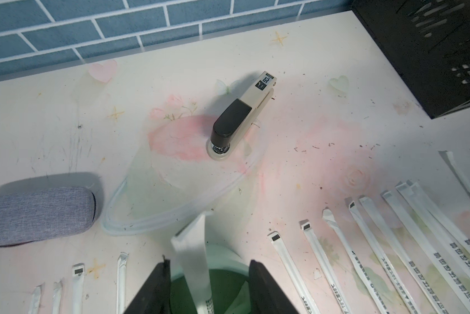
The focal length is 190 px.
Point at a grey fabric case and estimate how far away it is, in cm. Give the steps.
Location: (21, 218)
Endpoints: (22, 193), (29, 241)
Span in pixels = sqrt((29 - 22)^2 + (241 - 193)^2) = 49 px
Physical span: about 5.6 cm
Depth = focal length * physical span / span in pixels = 190 * 5.6 / 49 = 21.7 cm
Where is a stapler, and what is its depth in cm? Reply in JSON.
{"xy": [238, 117], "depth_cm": 24.2}
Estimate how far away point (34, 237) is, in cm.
22.5
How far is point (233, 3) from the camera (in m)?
0.342
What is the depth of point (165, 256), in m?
0.243
